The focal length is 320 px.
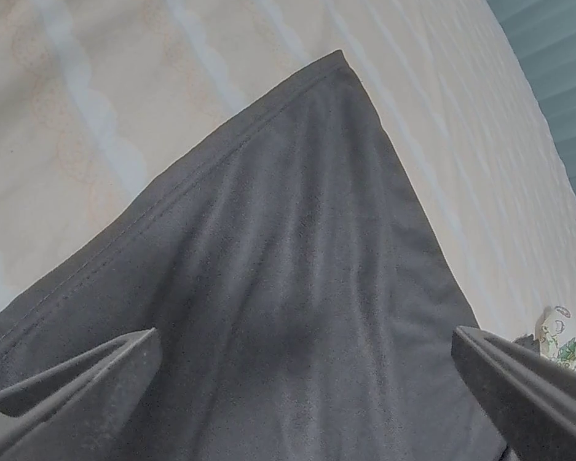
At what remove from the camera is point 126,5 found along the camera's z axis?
0.470ft

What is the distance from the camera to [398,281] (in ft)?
0.769

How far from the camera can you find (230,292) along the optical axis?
0.526 ft

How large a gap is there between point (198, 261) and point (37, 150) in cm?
9.1

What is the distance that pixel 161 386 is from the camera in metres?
0.136

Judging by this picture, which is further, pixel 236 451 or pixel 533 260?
pixel 533 260

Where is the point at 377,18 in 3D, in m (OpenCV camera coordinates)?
(0.098, -0.231, 0.294)

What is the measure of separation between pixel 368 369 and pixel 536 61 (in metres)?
1.489

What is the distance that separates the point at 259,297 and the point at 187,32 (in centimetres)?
16.1

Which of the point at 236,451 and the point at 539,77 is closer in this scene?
the point at 236,451

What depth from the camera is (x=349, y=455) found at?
0.624 ft

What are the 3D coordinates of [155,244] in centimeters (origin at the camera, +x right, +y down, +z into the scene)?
(-6.1, 0.8, 14.3)

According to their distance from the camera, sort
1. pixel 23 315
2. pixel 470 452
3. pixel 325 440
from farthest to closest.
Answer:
1. pixel 470 452
2. pixel 325 440
3. pixel 23 315

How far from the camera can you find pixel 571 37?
0.837 m

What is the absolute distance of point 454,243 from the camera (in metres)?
0.308

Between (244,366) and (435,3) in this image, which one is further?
(435,3)

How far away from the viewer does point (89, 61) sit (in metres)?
0.132

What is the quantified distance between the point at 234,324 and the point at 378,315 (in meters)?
0.105

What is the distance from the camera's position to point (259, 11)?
20.1 centimetres

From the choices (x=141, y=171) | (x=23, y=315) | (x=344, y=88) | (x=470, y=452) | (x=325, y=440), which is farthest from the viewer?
(x=470, y=452)

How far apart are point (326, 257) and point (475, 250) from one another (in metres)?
0.236

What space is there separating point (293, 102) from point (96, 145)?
0.123m

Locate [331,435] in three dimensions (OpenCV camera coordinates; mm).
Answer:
(26, 129, 184)
